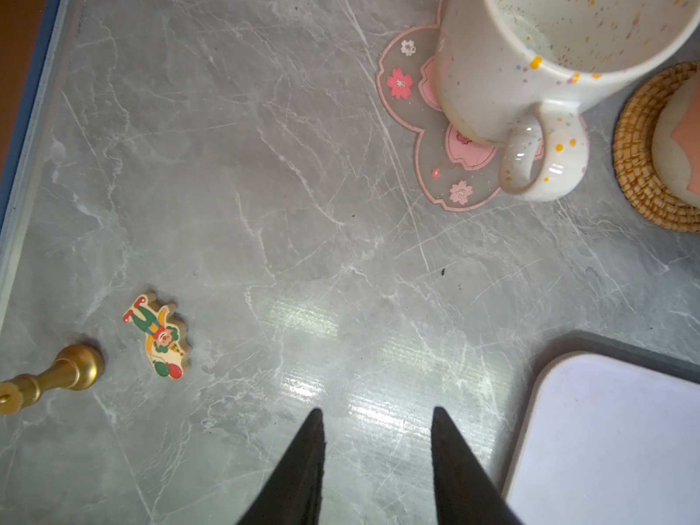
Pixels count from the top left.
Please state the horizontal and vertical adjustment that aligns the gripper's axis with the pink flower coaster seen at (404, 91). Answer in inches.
right by 1 inch, up by 4 inches
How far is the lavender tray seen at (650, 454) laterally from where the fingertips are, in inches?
right by 8 inches
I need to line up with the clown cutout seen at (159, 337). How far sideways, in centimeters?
left by 15 centimeters
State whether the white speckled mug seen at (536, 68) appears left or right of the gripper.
right
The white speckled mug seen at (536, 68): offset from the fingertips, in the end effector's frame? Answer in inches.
right by 2 inches, up by 4 inches, forward by 2 inches
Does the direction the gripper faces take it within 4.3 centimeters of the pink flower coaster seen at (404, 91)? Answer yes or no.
no
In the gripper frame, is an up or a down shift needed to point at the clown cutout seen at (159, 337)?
down
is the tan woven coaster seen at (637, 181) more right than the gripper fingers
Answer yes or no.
yes
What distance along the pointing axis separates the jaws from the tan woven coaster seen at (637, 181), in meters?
0.14 meters
